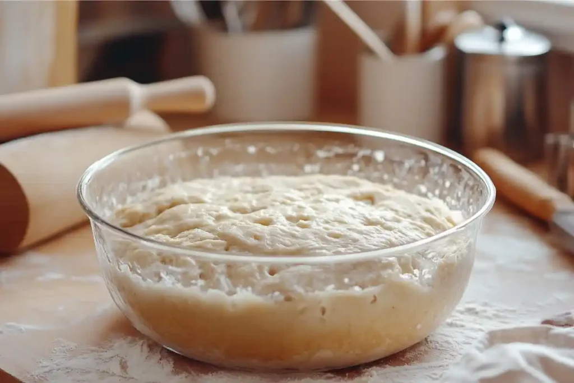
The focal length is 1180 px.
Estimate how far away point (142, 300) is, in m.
0.84
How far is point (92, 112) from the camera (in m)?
1.09
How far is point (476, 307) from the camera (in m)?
0.93
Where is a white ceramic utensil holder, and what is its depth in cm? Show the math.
Location: (259, 72)
Opposite edges: (198, 60), (314, 85)
Size in the image = sqrt((314 - 198)^2 + (85 - 60)^2) = 119 px
Real size ≈ 13.2 cm
Depth = focal length * real size / size in the image = 1180 * 13.2 / 119 = 130.9 cm
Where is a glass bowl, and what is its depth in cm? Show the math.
Location: (287, 286)
Opposite edges: (97, 249), (473, 252)
Size in the image = sqrt((473 - 97)^2 + (252 - 249)^2) = 376 px
Real size ≈ 26.7 cm
Depth = focal length * real size / size in the image = 1180 * 26.7 / 376 = 83.8 cm
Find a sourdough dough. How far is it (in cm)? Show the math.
Location: (298, 289)
Opposite edges: (109, 269), (468, 272)
Size in the image = sqrt((468 - 109)^2 + (272 - 269)^2) = 359 px
Real size ≈ 25.5 cm
Depth = focal length * real size / size in the image = 1180 * 25.5 / 359 = 83.8 cm
